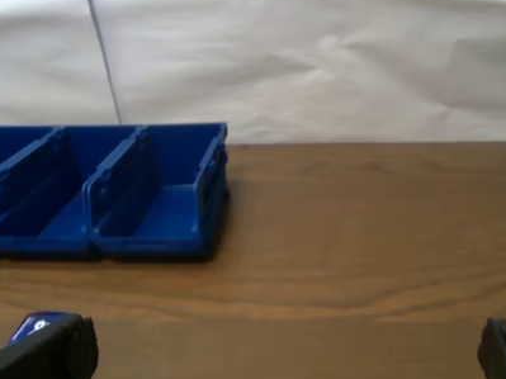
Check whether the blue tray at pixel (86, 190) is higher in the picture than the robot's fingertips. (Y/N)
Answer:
Y
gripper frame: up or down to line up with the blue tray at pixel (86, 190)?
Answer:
Down
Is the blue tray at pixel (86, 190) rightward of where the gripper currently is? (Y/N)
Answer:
N
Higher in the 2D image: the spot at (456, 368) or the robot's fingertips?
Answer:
The robot's fingertips
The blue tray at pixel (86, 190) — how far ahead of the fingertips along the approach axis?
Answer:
Approximately 23.6 cm
